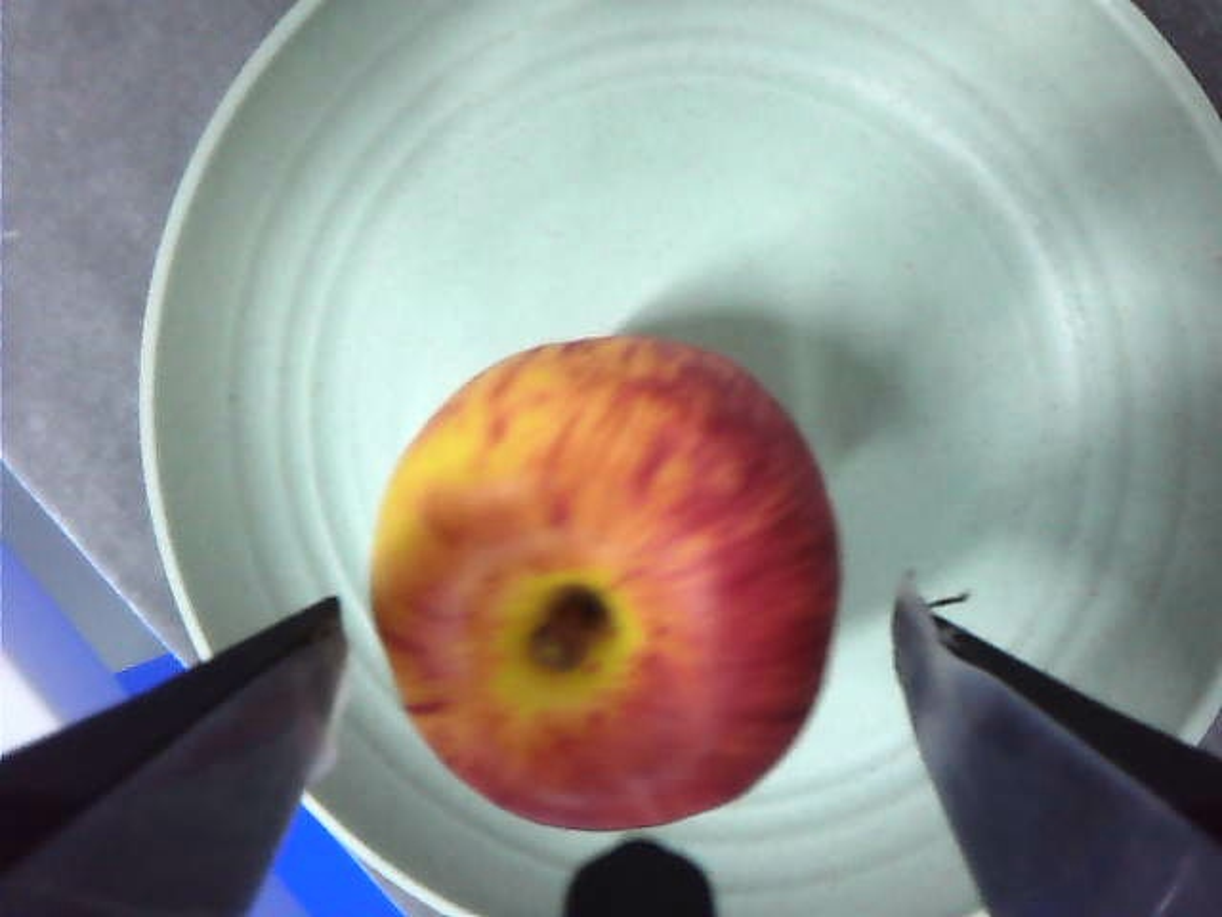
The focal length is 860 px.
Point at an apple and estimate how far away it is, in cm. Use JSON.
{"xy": [608, 585], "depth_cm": 11.0}
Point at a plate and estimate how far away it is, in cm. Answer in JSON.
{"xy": [766, 232], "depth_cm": 15.7}
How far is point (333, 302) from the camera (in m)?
0.172
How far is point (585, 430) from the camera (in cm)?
10.9
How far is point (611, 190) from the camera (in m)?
0.162
